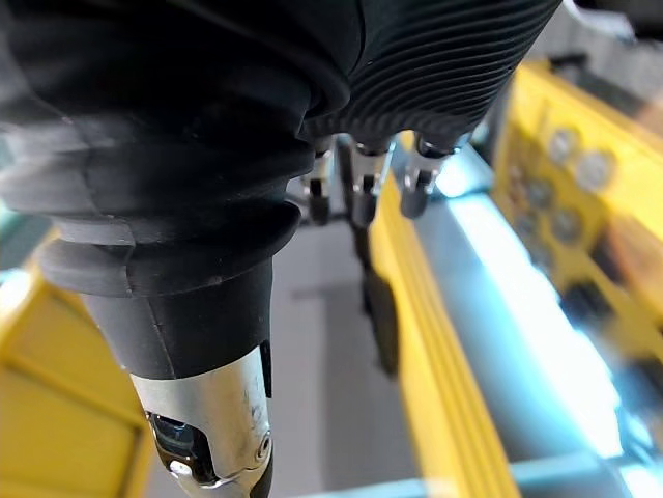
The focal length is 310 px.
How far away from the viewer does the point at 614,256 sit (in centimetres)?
60.0

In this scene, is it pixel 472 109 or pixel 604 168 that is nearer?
pixel 472 109

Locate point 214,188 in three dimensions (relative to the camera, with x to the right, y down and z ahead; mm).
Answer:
(-18, -12, 53)

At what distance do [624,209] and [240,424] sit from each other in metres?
0.769

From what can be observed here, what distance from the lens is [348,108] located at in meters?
0.095

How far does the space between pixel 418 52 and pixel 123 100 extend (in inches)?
2.65

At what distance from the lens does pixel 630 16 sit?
7.70 inches

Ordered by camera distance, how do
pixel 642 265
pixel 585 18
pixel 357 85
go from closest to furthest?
pixel 357 85 < pixel 585 18 < pixel 642 265

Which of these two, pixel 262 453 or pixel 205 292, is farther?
pixel 262 453

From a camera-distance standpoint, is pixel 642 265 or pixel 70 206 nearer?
pixel 70 206

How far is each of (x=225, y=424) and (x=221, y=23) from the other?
9.0cm

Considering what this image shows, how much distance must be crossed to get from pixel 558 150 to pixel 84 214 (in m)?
0.903

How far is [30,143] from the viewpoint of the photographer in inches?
1.92

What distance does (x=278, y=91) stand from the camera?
56 millimetres

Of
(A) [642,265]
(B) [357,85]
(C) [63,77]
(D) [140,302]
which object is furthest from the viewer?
(A) [642,265]

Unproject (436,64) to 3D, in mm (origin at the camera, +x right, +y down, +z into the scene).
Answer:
(30, -51, 81)

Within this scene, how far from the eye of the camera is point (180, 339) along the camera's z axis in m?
0.069

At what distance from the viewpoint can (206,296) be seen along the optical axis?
0.216ft

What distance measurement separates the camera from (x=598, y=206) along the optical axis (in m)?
0.626

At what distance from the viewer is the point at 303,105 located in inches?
2.46

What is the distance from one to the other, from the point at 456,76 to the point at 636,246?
0.712 meters

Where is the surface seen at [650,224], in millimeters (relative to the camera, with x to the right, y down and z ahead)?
(564, -64, 526)

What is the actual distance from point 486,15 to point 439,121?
1.38 inches
